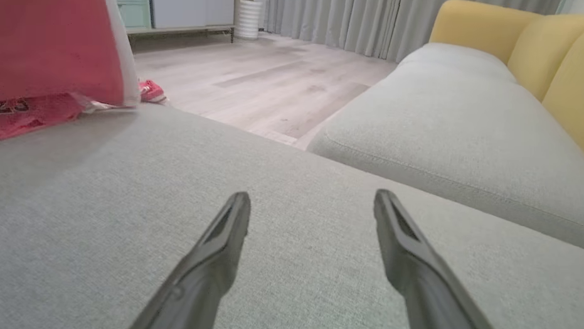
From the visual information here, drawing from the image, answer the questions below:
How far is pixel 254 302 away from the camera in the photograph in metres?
0.189

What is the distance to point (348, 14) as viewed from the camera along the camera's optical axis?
3.505 metres

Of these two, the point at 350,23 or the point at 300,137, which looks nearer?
the point at 300,137

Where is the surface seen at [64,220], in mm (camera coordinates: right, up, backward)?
(-171, -42, -236)

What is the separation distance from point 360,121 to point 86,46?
0.437 metres

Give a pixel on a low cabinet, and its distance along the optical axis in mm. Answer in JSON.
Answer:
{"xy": [181, 2], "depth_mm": 2366}

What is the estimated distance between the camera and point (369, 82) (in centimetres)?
237.3

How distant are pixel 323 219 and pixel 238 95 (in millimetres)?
1571

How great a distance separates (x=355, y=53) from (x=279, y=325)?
12.282ft

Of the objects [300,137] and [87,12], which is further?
[300,137]

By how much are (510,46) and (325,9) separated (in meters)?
2.105

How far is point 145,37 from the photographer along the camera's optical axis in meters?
2.629

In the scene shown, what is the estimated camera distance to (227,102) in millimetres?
1616

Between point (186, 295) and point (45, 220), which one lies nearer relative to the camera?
point (186, 295)

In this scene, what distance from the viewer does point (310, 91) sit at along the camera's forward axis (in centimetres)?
197.8

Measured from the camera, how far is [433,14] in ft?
10.220

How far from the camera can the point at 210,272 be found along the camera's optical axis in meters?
0.077

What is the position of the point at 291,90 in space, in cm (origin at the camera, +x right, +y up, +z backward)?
(-0.2, 46.4, -195.0)
